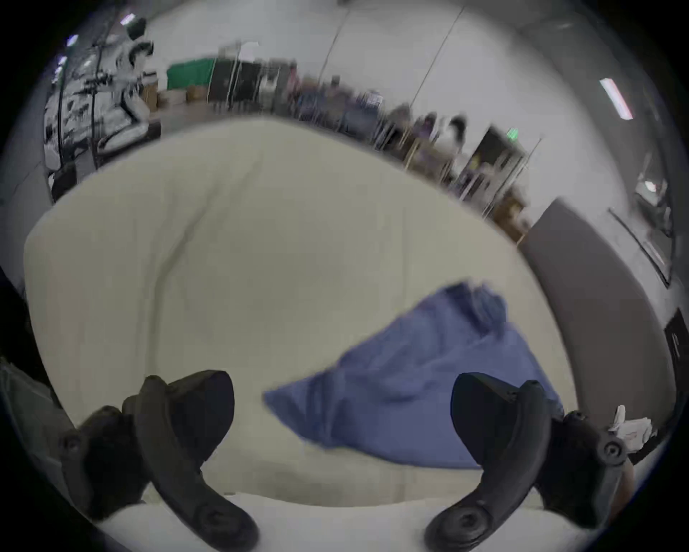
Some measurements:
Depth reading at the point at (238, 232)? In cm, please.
Estimated at 36.7 centimetres.
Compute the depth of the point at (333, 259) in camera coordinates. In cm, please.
Maybe 41.3 centimetres.
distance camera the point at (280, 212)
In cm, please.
Roughly 45.8 centimetres from the viewpoint.
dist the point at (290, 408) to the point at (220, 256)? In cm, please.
It's about 27.0 centimetres.
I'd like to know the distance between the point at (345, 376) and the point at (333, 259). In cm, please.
Straight line: 23.4 centimetres.
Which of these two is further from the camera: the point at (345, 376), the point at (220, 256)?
The point at (220, 256).
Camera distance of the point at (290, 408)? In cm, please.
Looks like 20.9 centimetres.
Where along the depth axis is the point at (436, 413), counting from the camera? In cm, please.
It's about 24.7 centimetres away.
